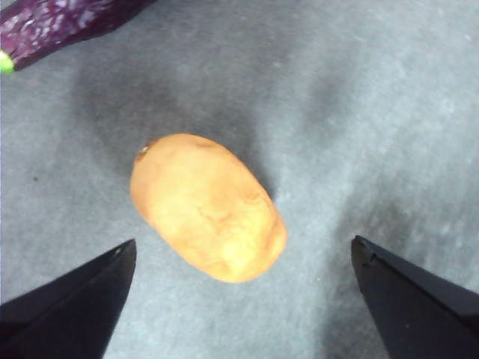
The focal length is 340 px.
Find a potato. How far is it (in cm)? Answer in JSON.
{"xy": [206, 207], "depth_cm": 15.8}
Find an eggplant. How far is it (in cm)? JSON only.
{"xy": [59, 26], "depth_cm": 15.2}
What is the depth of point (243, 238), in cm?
16.7
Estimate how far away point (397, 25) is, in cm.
25.7
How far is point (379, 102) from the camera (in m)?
0.259
